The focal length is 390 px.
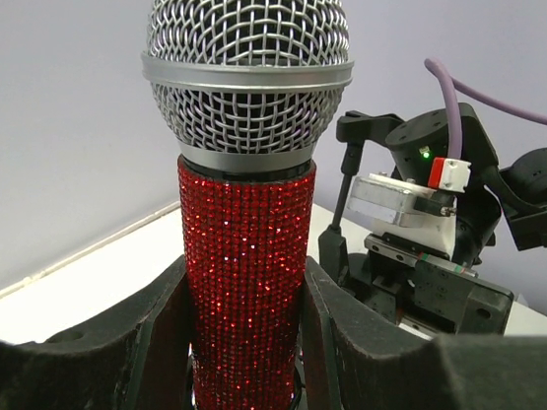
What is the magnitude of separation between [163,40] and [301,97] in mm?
33

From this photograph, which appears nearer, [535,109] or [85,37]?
[85,37]

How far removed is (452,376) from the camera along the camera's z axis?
0.105 ft

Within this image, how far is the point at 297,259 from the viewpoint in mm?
113

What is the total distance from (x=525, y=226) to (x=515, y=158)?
0.43 metres

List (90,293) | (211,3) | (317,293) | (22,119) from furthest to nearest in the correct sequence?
(90,293)
(22,119)
(317,293)
(211,3)

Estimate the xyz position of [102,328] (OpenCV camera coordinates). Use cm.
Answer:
(-3.6, 2.6, 7.8)

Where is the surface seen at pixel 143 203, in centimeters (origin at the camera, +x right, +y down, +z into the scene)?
(-25.8, -0.3, 75.7)

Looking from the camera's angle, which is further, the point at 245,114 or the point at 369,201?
the point at 369,201

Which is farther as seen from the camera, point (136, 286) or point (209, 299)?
point (136, 286)

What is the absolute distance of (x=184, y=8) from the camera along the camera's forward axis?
3.21 inches

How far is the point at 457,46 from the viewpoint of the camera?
0.65 meters

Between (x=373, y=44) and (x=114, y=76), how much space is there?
1.504 ft

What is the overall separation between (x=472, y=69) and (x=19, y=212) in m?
0.75

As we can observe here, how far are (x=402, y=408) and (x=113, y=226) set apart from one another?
0.75m

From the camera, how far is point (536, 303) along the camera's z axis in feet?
2.39

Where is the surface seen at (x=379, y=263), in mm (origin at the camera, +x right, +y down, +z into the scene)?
(84, 46, 306)

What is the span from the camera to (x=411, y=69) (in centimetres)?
70.3

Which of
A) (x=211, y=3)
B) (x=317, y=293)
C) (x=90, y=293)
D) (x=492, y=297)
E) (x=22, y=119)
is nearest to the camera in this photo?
(x=211, y=3)

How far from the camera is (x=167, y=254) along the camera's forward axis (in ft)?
2.23

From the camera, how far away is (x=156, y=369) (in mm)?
72

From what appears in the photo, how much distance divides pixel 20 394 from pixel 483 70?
74.8cm

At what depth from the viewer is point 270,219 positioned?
10.1cm
